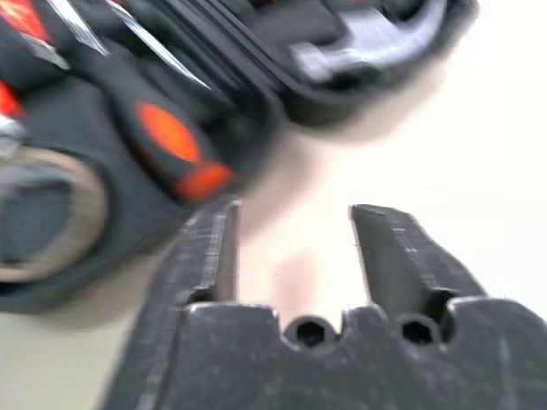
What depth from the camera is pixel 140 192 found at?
0.127m

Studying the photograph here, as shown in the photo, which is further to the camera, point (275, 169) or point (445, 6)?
point (445, 6)

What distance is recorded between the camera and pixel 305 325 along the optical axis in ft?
0.198

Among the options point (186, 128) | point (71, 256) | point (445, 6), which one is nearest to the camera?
point (71, 256)

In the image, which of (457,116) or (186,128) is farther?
(457,116)

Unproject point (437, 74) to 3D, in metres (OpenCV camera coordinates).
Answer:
(0.097, -0.078, 0.207)

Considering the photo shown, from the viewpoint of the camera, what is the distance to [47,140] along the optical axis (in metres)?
0.131

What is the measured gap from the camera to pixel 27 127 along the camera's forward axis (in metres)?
0.133

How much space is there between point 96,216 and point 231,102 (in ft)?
0.248

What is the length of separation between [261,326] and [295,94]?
0.414 ft

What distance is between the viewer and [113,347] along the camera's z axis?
121 millimetres

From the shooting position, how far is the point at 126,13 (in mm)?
172

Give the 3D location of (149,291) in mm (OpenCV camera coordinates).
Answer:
(-23, 16, 66)

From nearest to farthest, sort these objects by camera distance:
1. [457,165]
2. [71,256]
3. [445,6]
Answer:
[71,256] → [457,165] → [445,6]

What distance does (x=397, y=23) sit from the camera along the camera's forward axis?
0.623 ft

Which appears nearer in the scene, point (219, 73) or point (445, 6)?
point (219, 73)

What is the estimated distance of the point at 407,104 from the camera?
19.3 centimetres

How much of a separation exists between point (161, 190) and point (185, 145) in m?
0.021

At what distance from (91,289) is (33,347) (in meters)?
0.025

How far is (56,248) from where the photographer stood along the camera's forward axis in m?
0.116

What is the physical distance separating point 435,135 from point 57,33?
192 mm

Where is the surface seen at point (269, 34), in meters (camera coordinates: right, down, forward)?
(-0.002, -0.085, 0.173)

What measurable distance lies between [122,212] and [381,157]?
0.120 m
